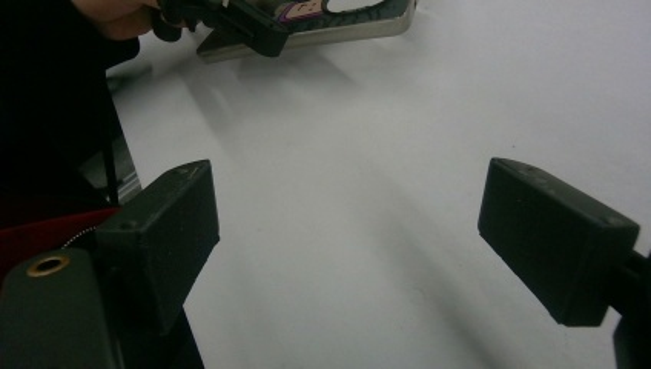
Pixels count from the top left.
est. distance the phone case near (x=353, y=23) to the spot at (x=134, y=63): 29.2 centimeters.
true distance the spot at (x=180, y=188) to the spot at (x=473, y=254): 12.5 centimeters.
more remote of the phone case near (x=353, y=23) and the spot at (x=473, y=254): The phone case near (x=353, y=23).
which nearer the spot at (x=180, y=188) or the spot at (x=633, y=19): The spot at (x=180, y=188).
